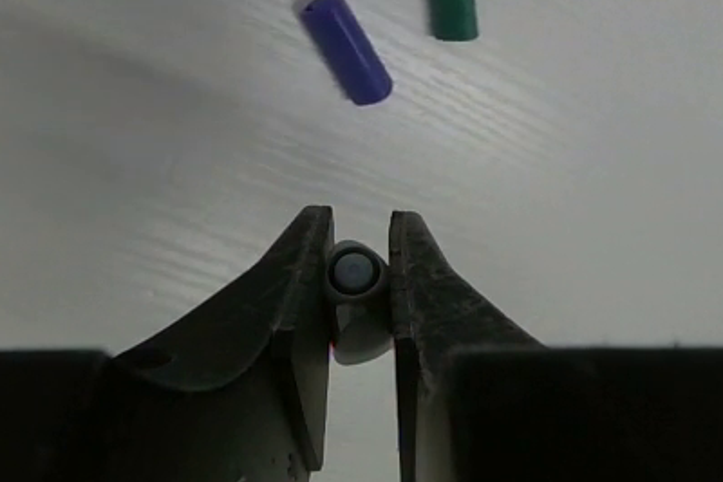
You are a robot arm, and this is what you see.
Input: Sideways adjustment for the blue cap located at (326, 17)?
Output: left 10 mm
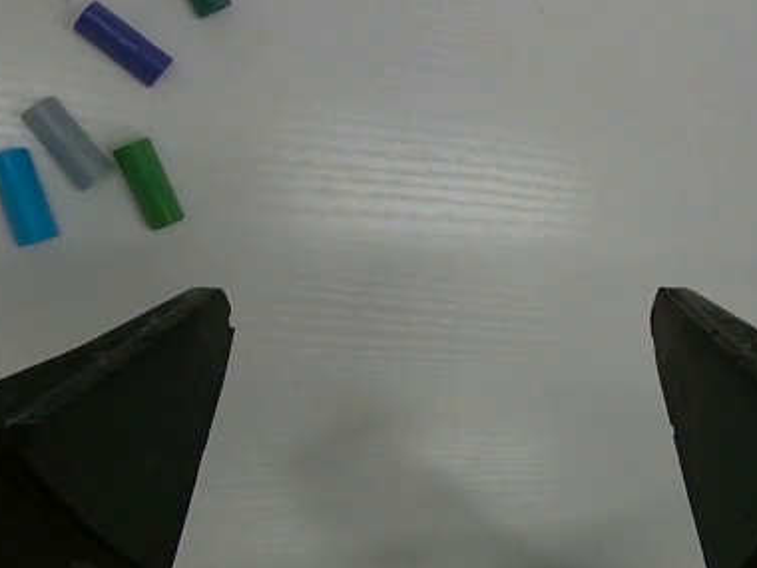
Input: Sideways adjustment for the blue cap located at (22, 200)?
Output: left 133 mm
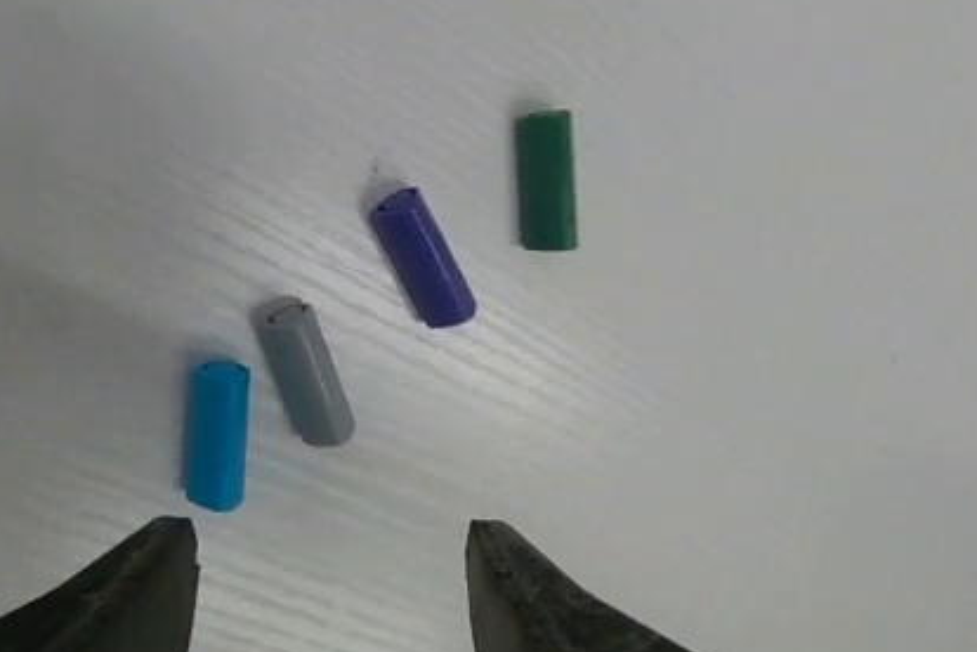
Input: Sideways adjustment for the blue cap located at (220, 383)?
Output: left 24 mm
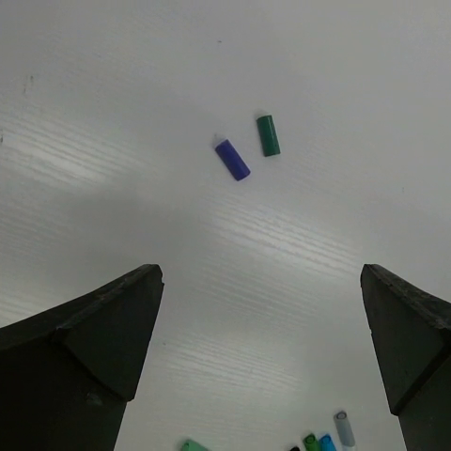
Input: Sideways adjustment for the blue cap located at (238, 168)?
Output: left 21 mm
